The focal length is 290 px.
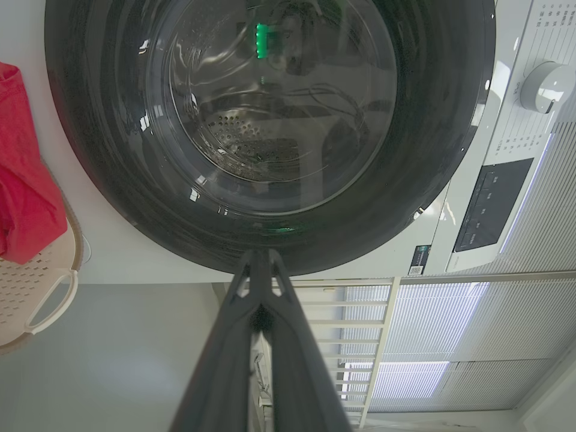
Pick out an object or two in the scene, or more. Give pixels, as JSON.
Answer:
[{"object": "door", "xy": [260, 132]}]

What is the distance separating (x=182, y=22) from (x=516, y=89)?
0.39 meters

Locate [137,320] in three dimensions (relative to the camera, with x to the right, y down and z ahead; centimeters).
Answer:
(-50.8, 35.3, 91.7)

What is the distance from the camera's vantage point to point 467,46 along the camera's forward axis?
297mm

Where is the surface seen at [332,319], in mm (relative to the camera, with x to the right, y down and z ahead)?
(315, 728, 2034)

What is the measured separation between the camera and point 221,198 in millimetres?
440

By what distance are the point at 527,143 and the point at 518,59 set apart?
0.336ft

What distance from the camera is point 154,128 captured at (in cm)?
38.3

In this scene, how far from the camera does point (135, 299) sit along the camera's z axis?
2.955ft

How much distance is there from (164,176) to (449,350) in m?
2.38

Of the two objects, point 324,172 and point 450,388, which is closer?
point 324,172

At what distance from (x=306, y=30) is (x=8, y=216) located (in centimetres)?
43.8

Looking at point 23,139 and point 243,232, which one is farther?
point 243,232

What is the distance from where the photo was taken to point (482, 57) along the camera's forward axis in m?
0.30

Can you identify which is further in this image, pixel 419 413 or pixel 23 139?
pixel 419 413

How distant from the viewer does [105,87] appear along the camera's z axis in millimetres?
327

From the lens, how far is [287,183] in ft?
1.44

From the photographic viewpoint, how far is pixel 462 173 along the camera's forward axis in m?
0.39
